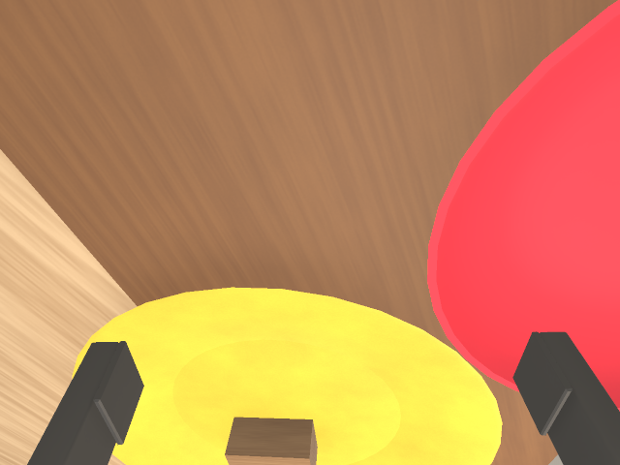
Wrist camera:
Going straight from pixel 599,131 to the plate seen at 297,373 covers 18.2 centimetres.
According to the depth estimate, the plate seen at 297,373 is 23.5 centimetres from the camera.
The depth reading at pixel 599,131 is 14.0 centimetres.
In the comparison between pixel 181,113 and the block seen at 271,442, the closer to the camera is pixel 181,113.
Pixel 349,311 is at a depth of 18.1 centimetres.
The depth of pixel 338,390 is 24.1 centimetres.
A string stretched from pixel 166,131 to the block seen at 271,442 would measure 19.5 centimetres.
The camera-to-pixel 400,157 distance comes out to 15.6 centimetres.
